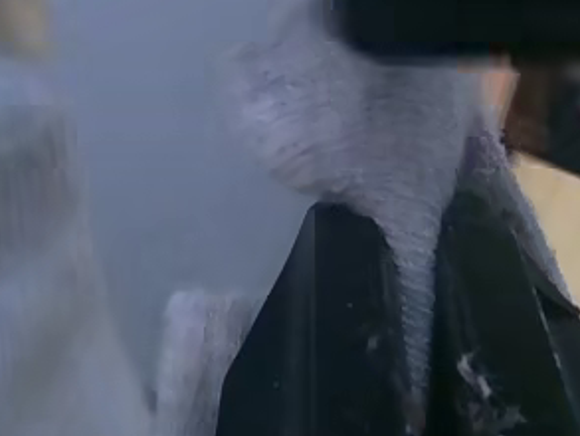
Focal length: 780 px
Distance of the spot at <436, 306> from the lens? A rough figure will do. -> 72 mm
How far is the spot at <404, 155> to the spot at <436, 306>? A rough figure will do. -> 17 mm
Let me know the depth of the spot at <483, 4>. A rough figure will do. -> 61 mm
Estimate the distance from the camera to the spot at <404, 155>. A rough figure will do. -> 81 mm
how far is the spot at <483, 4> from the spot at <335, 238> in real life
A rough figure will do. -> 25 mm
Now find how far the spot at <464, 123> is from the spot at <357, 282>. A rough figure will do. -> 26 mm
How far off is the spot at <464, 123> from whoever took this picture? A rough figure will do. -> 85 mm
